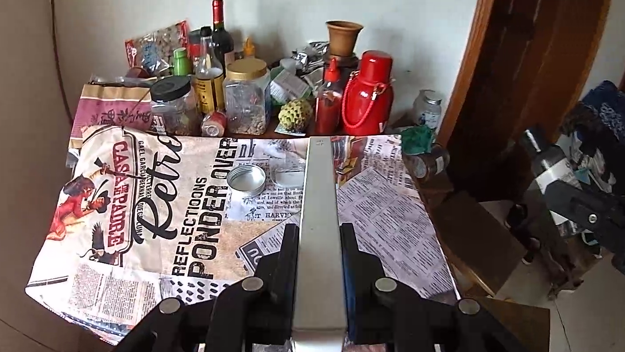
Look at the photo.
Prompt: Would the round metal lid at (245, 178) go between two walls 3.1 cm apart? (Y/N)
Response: N.

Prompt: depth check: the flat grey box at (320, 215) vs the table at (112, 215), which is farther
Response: Looks like the table.

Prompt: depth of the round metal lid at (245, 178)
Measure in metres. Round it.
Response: The depth is 0.50 m.

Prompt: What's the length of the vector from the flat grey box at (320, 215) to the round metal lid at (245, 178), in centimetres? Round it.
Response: Approximately 41 cm.

